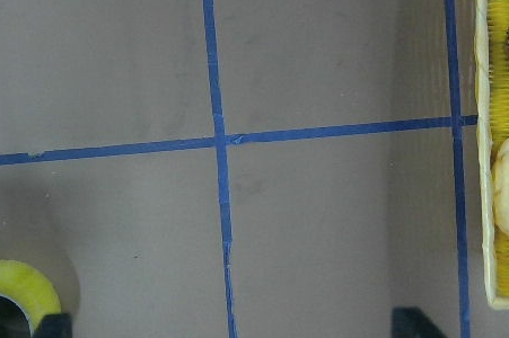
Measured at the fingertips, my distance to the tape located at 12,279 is 15 inches.
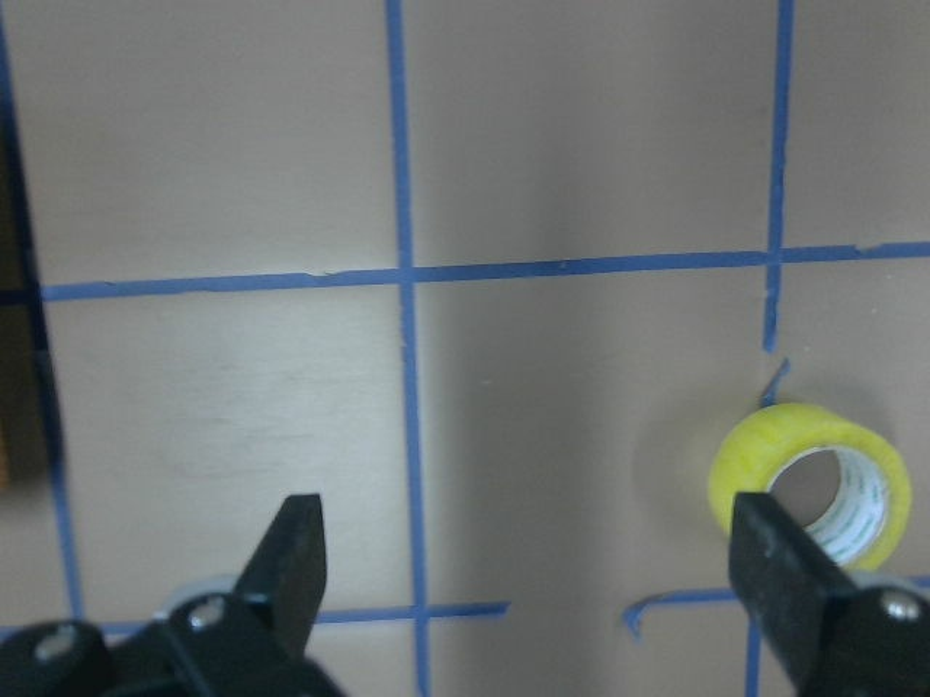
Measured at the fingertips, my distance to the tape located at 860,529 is 15 inches.
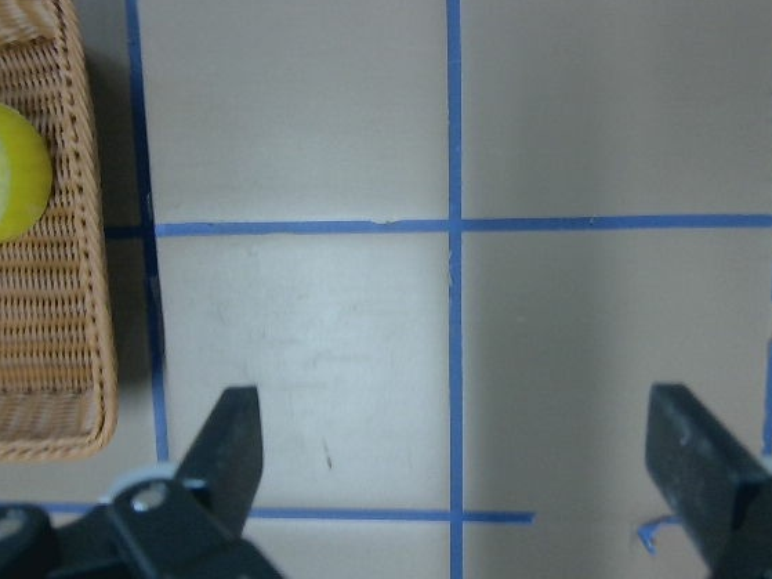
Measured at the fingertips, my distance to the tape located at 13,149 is 17 inches.
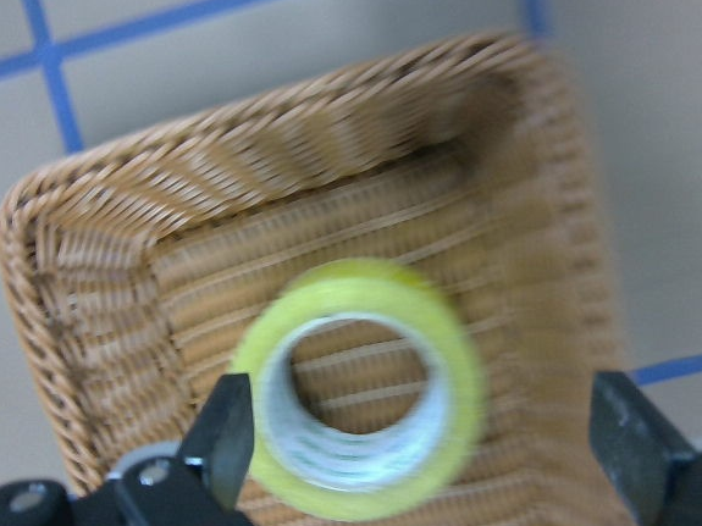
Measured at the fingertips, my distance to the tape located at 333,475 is 5 inches.
